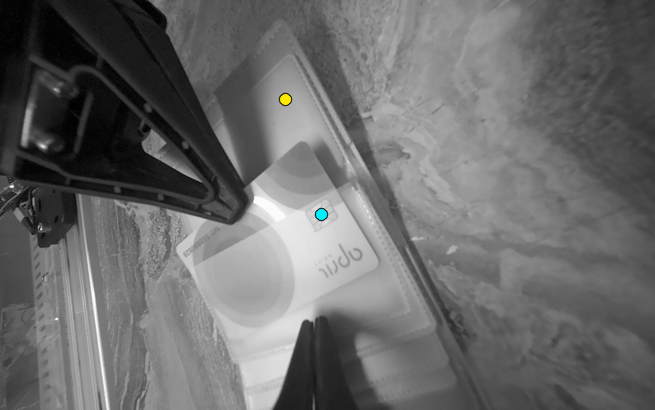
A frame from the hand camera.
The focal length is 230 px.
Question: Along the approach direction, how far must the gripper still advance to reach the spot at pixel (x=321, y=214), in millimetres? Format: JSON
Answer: {"estimate_mm": 15}

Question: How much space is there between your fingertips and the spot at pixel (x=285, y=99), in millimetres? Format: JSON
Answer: {"estimate_mm": 92}

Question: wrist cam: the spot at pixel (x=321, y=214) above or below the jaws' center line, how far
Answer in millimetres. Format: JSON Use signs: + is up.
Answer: {"up_mm": 43}

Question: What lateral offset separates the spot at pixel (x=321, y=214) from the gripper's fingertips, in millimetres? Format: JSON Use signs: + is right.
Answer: {"right_mm": 5}

